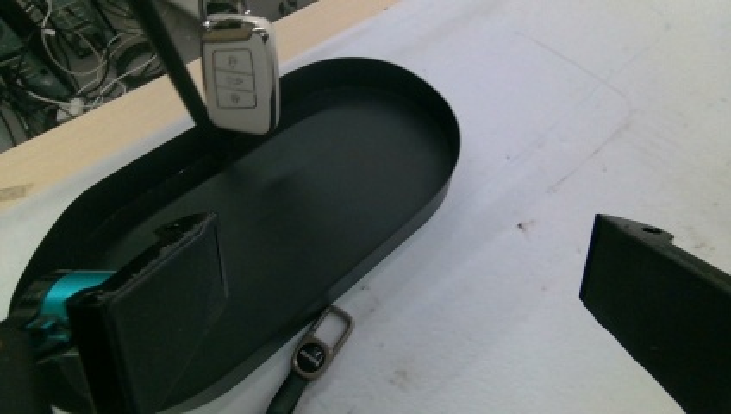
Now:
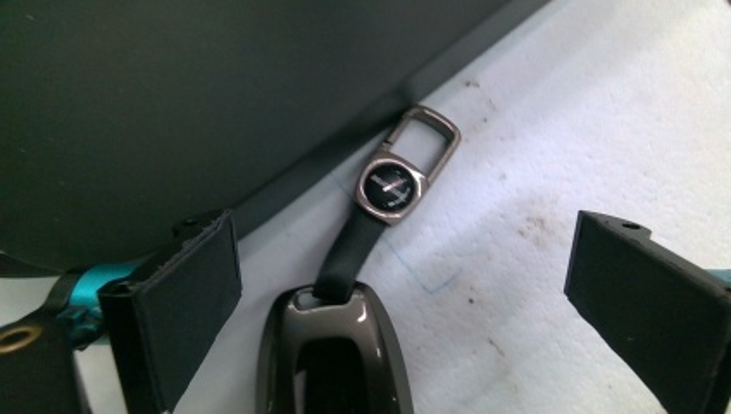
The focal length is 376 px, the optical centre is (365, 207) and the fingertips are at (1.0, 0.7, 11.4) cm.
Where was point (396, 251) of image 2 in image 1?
[316, 395]
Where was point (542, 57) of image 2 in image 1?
[407, 268]
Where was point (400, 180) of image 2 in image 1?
[317, 352]
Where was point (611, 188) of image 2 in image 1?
[448, 350]
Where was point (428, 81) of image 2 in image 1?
[339, 289]
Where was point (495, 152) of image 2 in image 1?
[377, 330]
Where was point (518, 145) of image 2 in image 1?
[391, 325]
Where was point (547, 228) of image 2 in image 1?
[407, 378]
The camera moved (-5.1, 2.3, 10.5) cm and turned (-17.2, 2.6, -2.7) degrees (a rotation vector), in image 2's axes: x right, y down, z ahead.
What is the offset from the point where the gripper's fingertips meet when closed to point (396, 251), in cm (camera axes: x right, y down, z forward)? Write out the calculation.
Same point in image 1: (316, 395)
Lens distortion: small
With the camera's turn undone = (316, 395) rotated by (17.2, -2.6, 2.7) degrees = (298, 267)
Disparity in x = 298 - 396 = -98 px
Pixels from centre = 298 - 365 = -67 px
Depth = (focal length * move right - pixels from centre * move ahead) / disparity = (376 * (-5.1) - (-67) * 10.5) / (-98) = (-1917.6 - (-703.5)) / (-98) = -1214.1 / (-98) = 12.4 cm
Right of the camera = (x - centre x) * depth / focal length = (396 - 365) * 12.4 / 376 = 1.0 cm
Down from the camera = (y - centre y) * depth / focal length = (251 - 207) * 12.4 / 376 = 1.5 cm
Offset = (right, down, depth) - fingertips = (1.0, 1.5, 12.4) - (1.0, 0.7, 11.4) = (0.0, 0.8, 1.0) cm
Between the fingers? maybe
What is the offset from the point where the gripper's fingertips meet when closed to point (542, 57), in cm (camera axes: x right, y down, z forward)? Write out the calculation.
Same point in image 1: (407, 268)
Lens distortion: small
With the camera's turn undone = (407, 268) rotated by (17.2, -2.6, 2.7) degrees = (389, 156)
Disparity in x = 389 - 542 = -153 px
Pixels from centre = 389 - 365 = 24 px
Depth = (focal length * move right - pixels from centre * move ahead) / disparity = (376 * (-5.1) - 24 * 10.5) / (-153) = (-1917.6 - 252) / (-153) = -2169.6 / (-153) = 14.2 cm
Right of the camera = (x - centre x) * depth / focal length = (542 - 365) * 14.2 / 376 = 6.7 cm
Down from the camera = (y - centre y) * depth / focal length = (57 - 207) * 14.2 / 376 = -5.7 cm
Offset = (right, down, depth) - fingertips = (6.7, -5.7, 14.2) - (1.0, 0.7, 11.4) = (5.7, -6.4, 2.8) cm
Between the fingers? no
